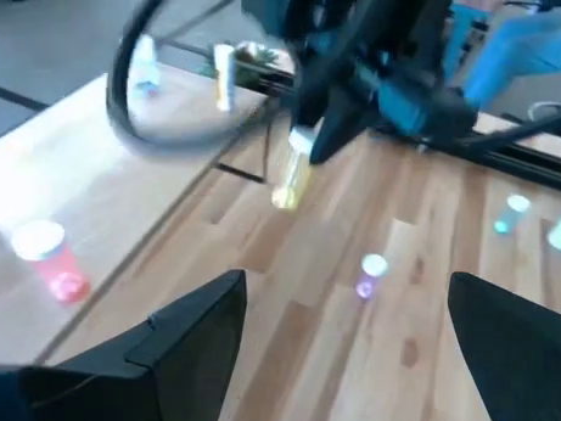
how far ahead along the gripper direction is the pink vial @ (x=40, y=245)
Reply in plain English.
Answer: Roughly 12.5 centimetres.
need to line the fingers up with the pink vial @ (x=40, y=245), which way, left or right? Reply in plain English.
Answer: Looks like left.
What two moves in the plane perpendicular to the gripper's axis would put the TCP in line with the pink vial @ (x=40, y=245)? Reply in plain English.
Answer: Move 18.3 centimetres left and 4.0 centimetres down.
